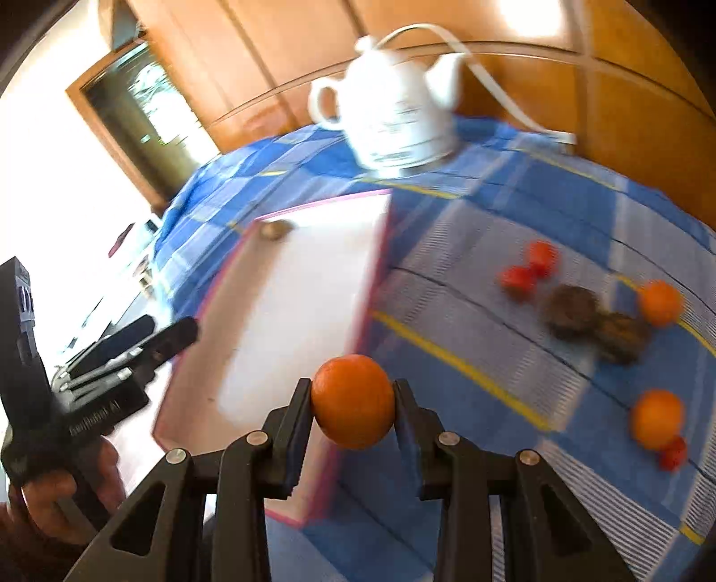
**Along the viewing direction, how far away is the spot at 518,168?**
258 mm

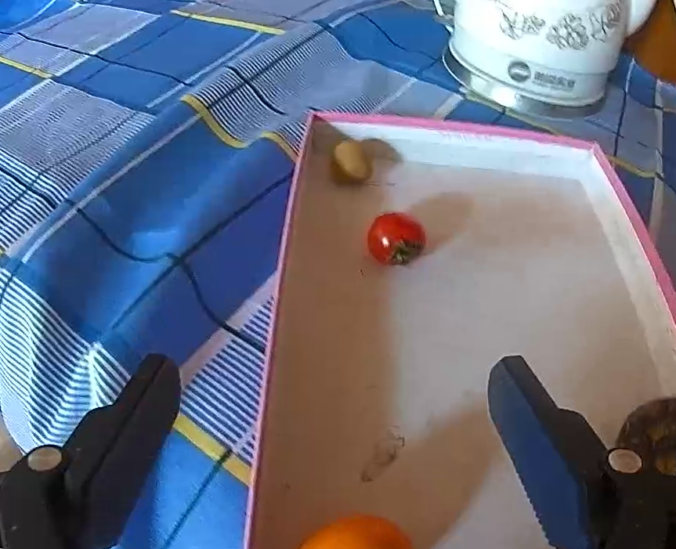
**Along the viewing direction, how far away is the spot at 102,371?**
168 mm

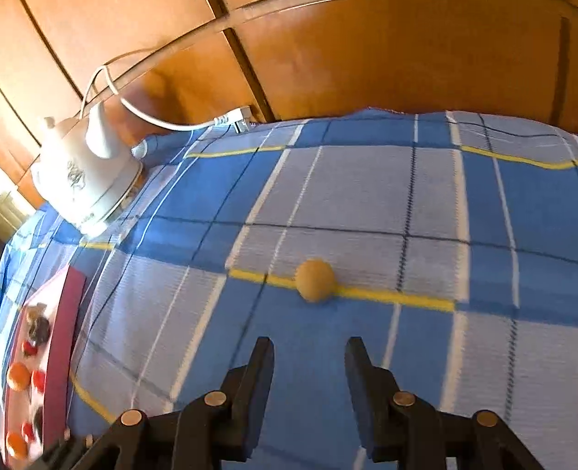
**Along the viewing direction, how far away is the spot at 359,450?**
113 mm

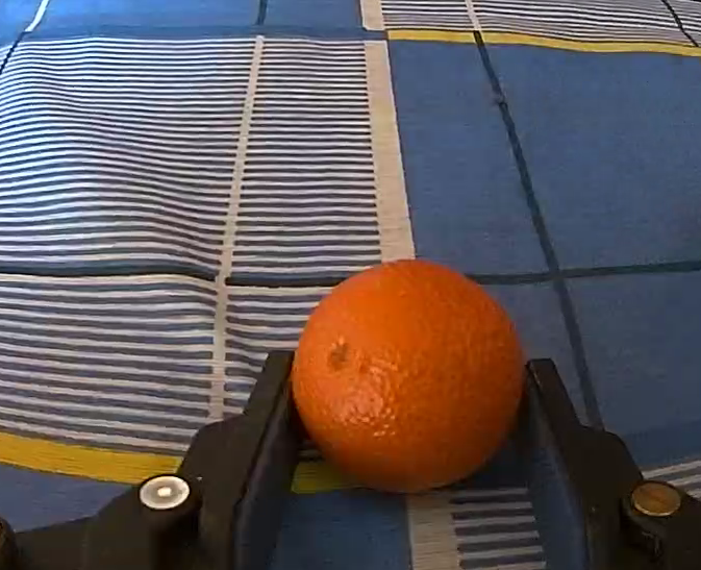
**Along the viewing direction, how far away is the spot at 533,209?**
160 mm

